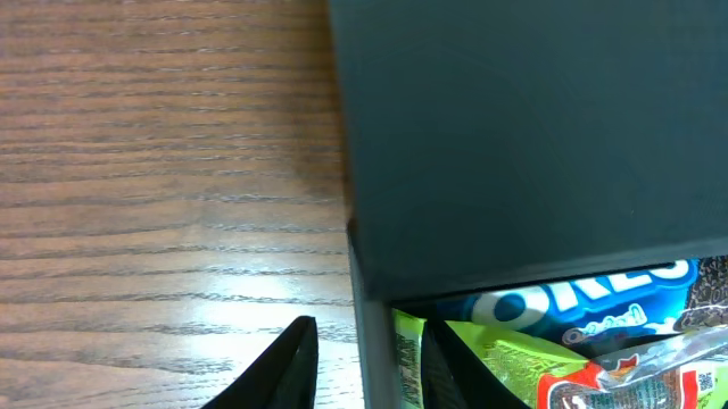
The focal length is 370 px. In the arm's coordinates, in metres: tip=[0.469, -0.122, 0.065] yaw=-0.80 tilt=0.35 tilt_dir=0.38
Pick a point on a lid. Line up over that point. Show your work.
Lid: at (535, 108)
Spot straight below the gripper: (342, 258)
Error right in the image ≈ 0.047 m
Error up in the image ≈ 0.059 m
Image right, in the arm's axes = (cos(yaw), sin(yaw)) = (cos(-0.80), sin(-0.80)) = (0.697, -0.717)
Image up, in the arm's axes = (-sin(yaw), cos(yaw)) = (0.717, 0.697)
Move = error right * image right + error up * image up = 0.047 * (0.697, -0.717) + 0.059 * (0.717, 0.697) = (0.075, 0.007) m
New position = tip + move = (0.469, -0.122) + (0.075, 0.007) = (0.544, -0.115) m
Distance to move = sqrt(0.075^2 + 0.007^2) = 0.075 m
Lined up before moving (within 0.02 m)? 0.075 >= 0.02, so no
